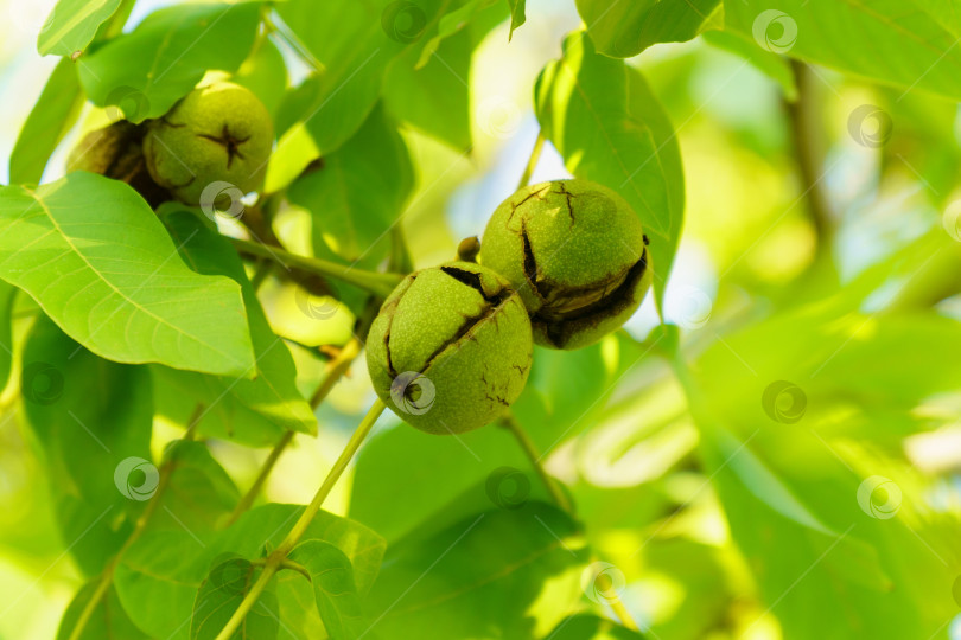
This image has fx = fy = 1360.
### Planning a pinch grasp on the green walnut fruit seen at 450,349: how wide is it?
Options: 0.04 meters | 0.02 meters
0.04 meters

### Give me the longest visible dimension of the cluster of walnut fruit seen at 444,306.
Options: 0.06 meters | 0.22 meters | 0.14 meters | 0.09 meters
0.14 meters

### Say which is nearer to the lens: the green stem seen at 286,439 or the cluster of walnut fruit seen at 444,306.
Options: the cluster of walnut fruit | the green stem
the cluster of walnut fruit

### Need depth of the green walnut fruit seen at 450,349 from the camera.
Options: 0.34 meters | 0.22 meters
0.34 meters

